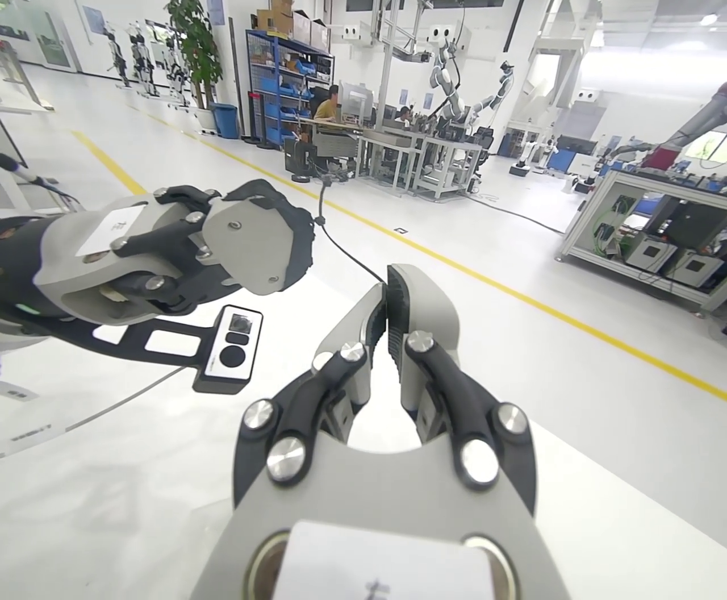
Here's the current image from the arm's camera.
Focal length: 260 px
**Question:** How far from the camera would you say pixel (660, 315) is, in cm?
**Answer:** 209.0 centimetres

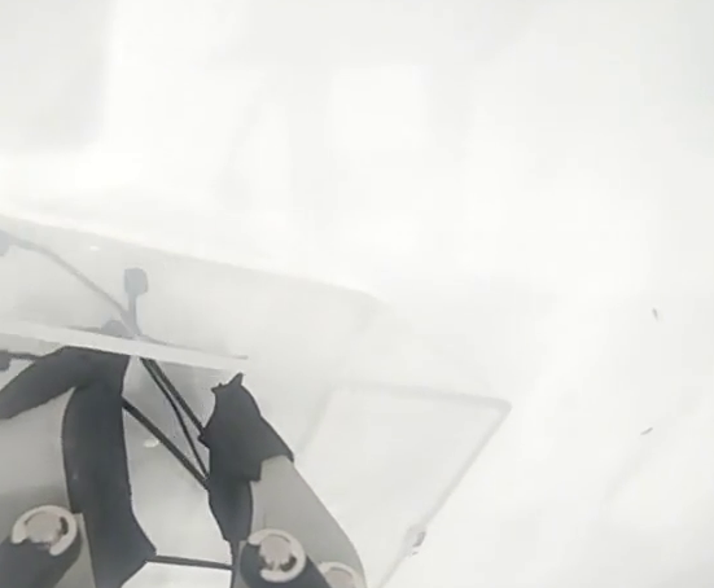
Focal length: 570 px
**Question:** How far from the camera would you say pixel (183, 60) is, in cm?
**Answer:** 10.6 centimetres

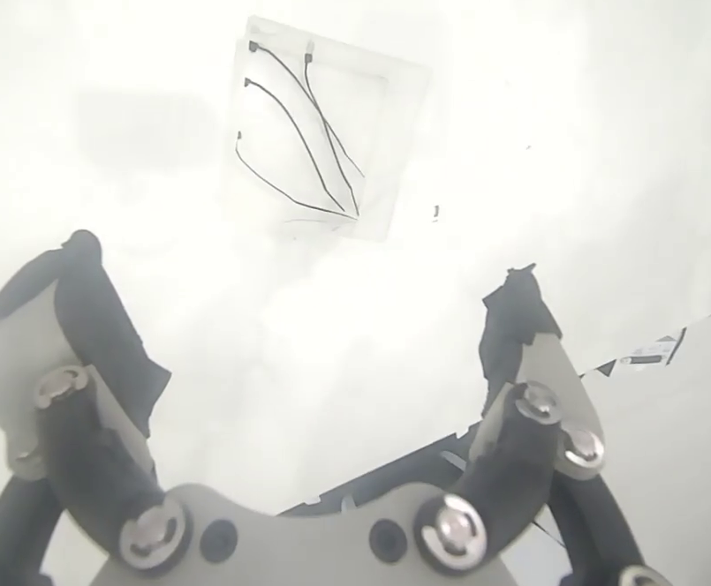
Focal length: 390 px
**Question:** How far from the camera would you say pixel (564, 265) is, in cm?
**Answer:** 33.9 centimetres

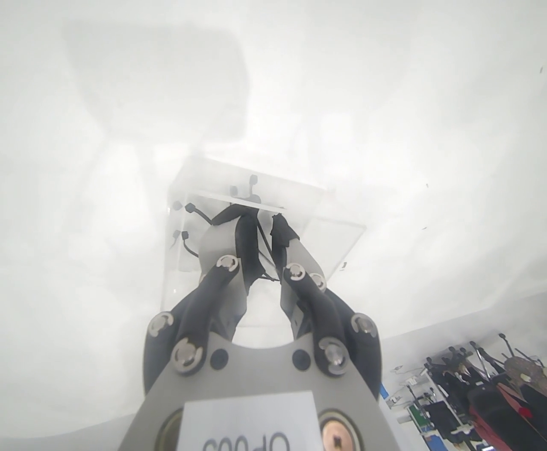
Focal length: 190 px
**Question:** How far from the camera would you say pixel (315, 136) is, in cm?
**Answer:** 11.1 centimetres

